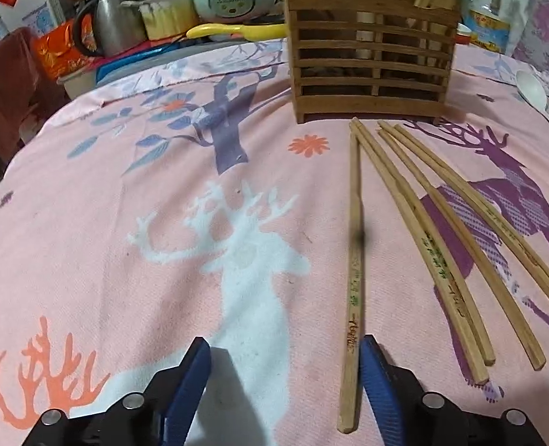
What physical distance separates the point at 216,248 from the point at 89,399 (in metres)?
0.103

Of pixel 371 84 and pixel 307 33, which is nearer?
pixel 307 33

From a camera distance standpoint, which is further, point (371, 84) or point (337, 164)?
point (371, 84)

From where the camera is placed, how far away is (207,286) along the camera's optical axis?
141mm

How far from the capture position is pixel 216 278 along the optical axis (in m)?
0.145

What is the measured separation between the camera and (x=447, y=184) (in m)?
0.184

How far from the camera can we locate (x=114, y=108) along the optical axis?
0.340 metres

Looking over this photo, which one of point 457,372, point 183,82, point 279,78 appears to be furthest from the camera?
point 183,82

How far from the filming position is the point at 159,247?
161mm

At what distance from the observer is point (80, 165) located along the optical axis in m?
0.245

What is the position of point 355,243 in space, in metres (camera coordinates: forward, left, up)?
(0.153, -0.042, -0.010)

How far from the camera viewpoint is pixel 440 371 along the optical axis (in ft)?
0.337

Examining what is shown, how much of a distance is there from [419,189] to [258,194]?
0.105 meters

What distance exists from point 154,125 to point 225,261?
0.193 metres

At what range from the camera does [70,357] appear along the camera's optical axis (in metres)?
0.116

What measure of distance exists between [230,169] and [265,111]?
0.304 feet

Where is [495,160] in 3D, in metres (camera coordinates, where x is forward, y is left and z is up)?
(0.205, -0.189, 0.063)

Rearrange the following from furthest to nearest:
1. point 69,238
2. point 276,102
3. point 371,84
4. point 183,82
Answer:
point 183,82 > point 276,102 > point 371,84 > point 69,238

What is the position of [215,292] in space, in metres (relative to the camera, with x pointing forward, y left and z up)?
(0.139, 0.028, -0.033)

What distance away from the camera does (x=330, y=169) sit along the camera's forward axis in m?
0.198

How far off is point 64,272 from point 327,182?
179 millimetres

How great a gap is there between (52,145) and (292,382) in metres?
0.399

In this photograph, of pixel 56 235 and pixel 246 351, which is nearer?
pixel 246 351
